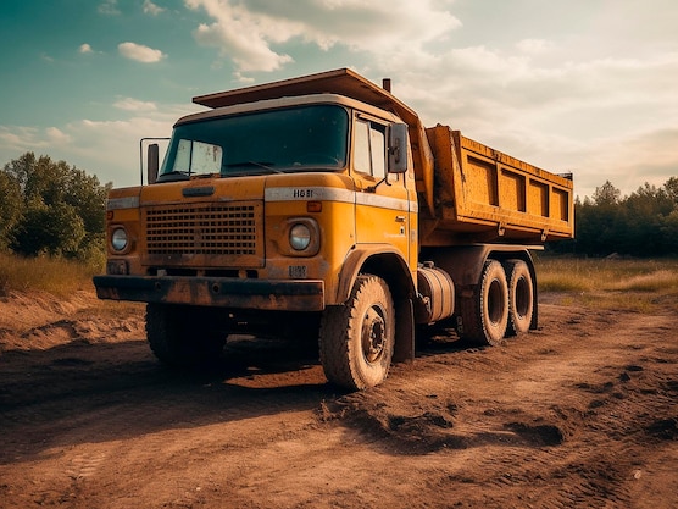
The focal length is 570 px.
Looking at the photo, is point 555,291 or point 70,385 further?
point 555,291

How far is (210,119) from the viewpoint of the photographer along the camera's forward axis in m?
5.97

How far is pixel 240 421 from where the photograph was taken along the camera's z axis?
4600mm

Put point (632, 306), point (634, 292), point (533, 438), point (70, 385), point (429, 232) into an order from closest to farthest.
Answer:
point (533, 438), point (70, 385), point (429, 232), point (632, 306), point (634, 292)

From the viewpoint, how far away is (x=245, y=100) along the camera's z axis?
6.74 m

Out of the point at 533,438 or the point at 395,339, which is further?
the point at 395,339

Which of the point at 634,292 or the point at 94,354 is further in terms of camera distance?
the point at 634,292

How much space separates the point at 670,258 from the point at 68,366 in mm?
56922

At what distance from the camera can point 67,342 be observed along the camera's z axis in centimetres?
857

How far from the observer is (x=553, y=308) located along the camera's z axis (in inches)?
564

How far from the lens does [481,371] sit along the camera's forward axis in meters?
6.69

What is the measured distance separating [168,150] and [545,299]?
14.7 meters

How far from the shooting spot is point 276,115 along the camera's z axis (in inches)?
219

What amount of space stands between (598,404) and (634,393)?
67 cm

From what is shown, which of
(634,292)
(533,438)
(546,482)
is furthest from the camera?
(634,292)

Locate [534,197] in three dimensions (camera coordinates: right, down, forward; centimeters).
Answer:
(348, -102, 1012)

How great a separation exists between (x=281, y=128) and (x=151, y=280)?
1.88 metres

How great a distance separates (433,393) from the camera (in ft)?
18.0

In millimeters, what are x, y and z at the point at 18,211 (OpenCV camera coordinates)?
(-15236, -2034, 27030)

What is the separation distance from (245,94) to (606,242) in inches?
2432

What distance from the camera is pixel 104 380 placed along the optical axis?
6.12m

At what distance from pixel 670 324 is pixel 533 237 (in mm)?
3497

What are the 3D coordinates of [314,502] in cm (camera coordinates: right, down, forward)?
(-13, 134, 307)
